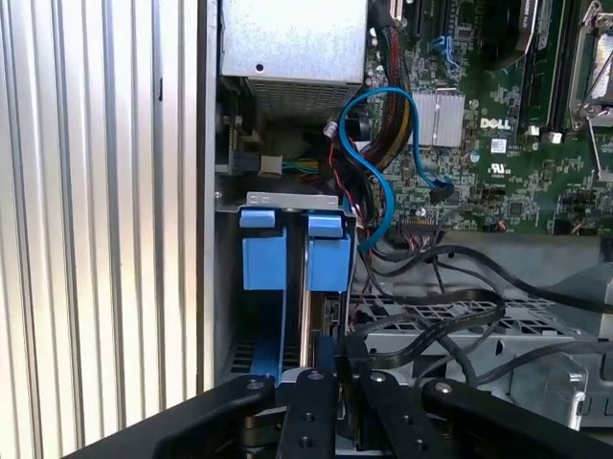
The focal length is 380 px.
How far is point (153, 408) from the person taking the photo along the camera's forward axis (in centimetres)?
36.4

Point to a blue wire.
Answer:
[384, 184]

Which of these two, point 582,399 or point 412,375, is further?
point 412,375

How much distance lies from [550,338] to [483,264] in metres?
0.10

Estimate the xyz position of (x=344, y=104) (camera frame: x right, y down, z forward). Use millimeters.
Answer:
(21, -73, 213)

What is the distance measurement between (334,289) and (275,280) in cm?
3.0

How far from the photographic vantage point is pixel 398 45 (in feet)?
0.77

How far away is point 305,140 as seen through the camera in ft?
0.99

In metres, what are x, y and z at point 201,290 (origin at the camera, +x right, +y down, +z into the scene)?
(-0.049, 0.026, 0.176)

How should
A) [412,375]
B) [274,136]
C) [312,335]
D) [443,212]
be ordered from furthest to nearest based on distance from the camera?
[443,212] > [274,136] > [412,375] > [312,335]

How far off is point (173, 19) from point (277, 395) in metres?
0.32

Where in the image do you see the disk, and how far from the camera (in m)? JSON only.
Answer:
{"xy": [304, 301], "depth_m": 0.196}

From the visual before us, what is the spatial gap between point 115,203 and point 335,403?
0.30m

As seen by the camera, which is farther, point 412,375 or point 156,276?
point 156,276

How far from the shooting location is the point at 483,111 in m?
0.31

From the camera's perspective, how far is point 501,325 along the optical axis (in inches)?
10.99

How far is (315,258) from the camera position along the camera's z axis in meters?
0.19

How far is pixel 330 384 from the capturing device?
11.2cm

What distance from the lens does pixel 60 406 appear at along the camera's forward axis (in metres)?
0.36
